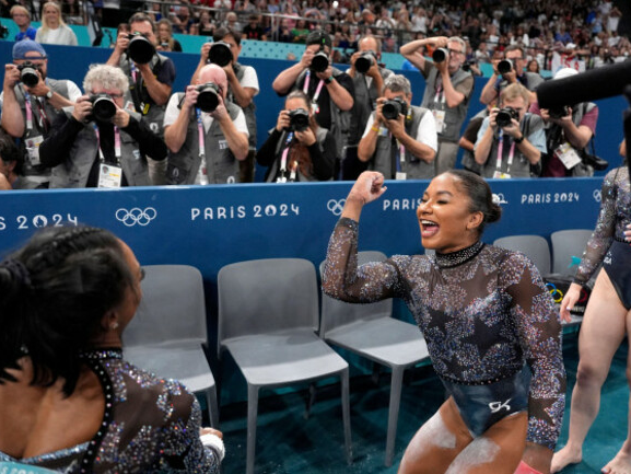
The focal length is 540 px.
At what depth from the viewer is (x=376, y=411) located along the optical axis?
132 inches

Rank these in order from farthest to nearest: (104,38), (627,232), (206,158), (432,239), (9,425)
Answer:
1. (104,38)
2. (206,158)
3. (627,232)
4. (432,239)
5. (9,425)

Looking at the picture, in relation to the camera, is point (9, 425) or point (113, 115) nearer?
point (9, 425)

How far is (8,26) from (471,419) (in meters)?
7.01

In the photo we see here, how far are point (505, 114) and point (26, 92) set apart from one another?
3.31 meters

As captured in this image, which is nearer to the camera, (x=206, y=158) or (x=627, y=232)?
(x=627, y=232)

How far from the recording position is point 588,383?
257 cm

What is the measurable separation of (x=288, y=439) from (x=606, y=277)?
1.87 meters

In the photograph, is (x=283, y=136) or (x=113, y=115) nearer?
(x=113, y=115)

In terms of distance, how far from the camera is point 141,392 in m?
1.09

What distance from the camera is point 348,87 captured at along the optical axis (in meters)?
4.45

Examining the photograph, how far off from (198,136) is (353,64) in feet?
4.78

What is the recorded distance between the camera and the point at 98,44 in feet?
20.1

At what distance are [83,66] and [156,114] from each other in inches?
77.3

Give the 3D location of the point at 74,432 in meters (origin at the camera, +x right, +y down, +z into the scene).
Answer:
(-0.46, 0.37, 1.03)

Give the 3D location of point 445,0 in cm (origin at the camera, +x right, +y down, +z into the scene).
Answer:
(339, -615, 1390)

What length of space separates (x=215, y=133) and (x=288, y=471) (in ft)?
7.06

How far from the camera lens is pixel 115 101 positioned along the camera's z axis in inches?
126

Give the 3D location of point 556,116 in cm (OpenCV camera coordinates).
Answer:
(176, -88, 389)

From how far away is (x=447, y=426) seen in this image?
1.88 m

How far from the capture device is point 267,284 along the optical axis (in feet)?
10.3

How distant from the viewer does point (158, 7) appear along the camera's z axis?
693 centimetres

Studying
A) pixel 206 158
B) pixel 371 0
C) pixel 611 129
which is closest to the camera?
pixel 206 158
